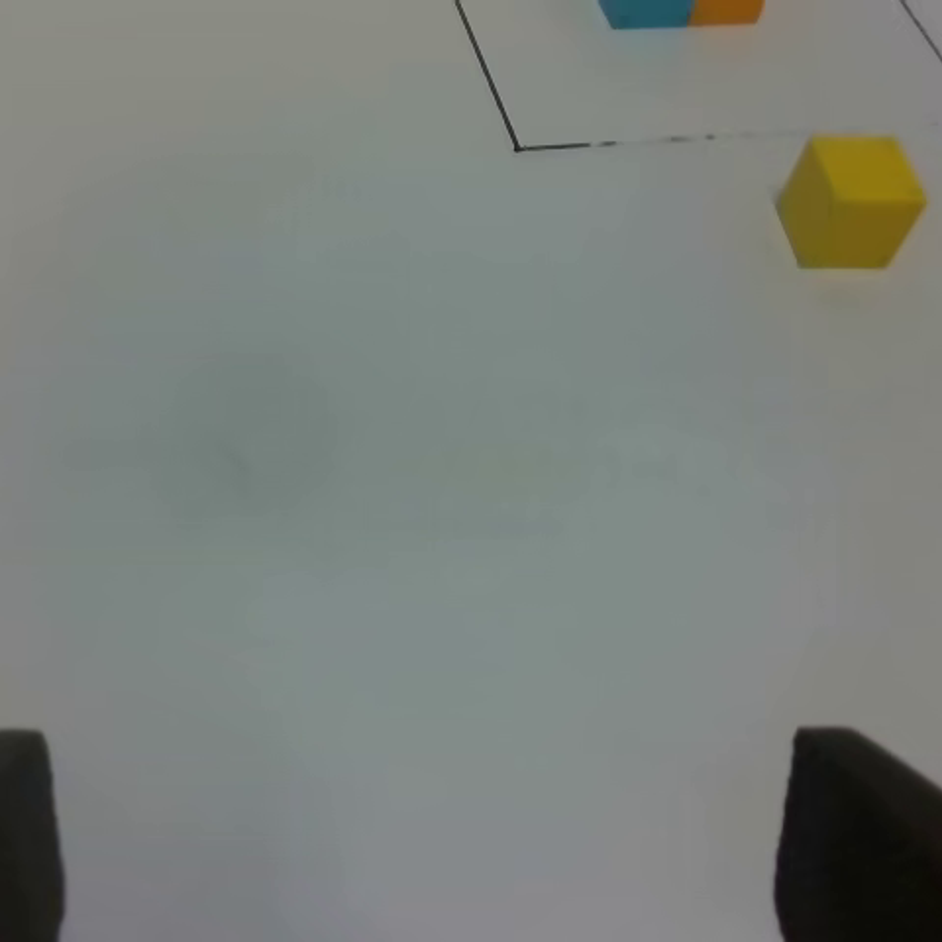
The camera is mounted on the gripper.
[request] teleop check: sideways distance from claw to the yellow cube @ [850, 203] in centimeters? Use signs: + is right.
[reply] 17.9
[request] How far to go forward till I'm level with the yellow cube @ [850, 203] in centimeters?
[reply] 38.2
